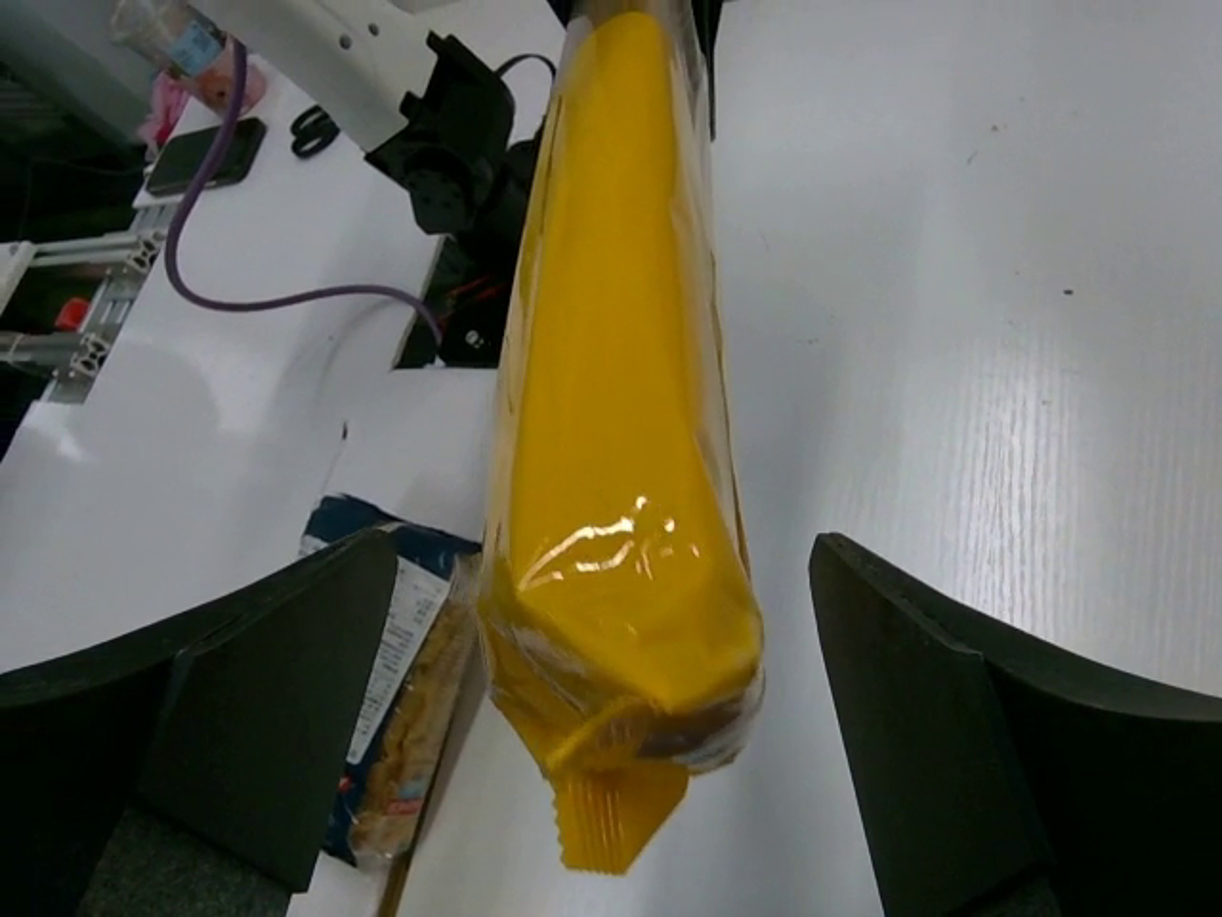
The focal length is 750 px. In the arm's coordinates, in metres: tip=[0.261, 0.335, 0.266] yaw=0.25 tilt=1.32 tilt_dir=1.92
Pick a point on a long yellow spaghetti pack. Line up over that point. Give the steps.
Long yellow spaghetti pack: pixel (621, 635)
Spot straight below the gripper: (803, 695)
Gap right in the picture: about 0.024 m (as if seen from straight overhead; perspective puts the point's pixel left of the landing spot)
Gap up in the picture: about -0.027 m (as if seen from straight overhead; perspective puts the point's pixel above the landing spot)
Picture right, in the arm's axes = (cos(yaw), sin(yaw)) = (cos(0.25), sin(0.25)) = (0.969, 0.247)
Picture up, in the arm's axes = (-sin(yaw), cos(yaw)) = (-0.247, 0.969)
Move = gap right * picture right + gap up * picture up = 0.024 * (0.969, 0.247) + (-0.027) * (-0.247, 0.969) = (0.030, -0.020) m
Goal = tip + move = (0.261, 0.335) + (0.030, -0.020) = (0.291, 0.315) m
Distance to move = sqrt(0.030^2 + (-0.020)^2) = 0.036 m
Lined up before the move (within 0.02 m)? 0.036 >= 0.02, so no
